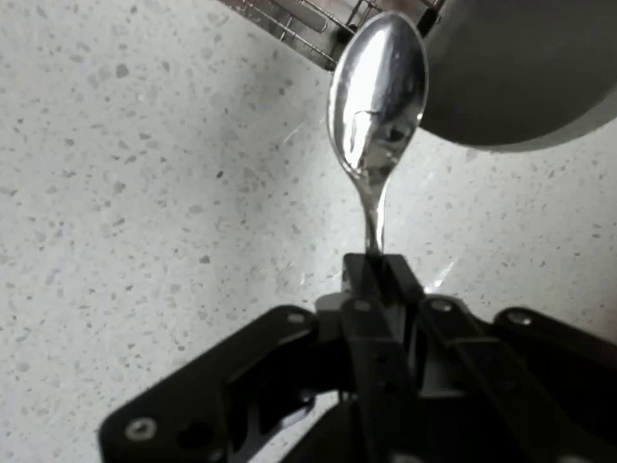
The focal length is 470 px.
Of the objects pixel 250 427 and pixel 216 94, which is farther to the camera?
pixel 216 94

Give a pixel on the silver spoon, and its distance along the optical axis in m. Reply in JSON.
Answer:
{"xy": [378, 83], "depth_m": 0.154}

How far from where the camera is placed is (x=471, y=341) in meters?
0.10

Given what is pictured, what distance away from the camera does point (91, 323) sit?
182 millimetres

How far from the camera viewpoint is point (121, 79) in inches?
6.19

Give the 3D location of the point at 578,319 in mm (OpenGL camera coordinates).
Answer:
(144, -47, -258)

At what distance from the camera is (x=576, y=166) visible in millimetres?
225

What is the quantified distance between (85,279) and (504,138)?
0.660 ft

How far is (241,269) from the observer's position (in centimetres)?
19.3

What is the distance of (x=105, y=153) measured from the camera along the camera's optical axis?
0.16 metres

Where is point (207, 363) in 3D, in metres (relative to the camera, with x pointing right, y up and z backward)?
(-0.022, -0.028, -0.101)

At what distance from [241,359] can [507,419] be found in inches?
2.06

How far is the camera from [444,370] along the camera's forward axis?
0.11m

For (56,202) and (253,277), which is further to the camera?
(253,277)

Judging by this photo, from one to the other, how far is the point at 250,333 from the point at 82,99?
0.337ft

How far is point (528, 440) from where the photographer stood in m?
0.07

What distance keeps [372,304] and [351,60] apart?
0.257ft

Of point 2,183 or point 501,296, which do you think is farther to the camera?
point 501,296
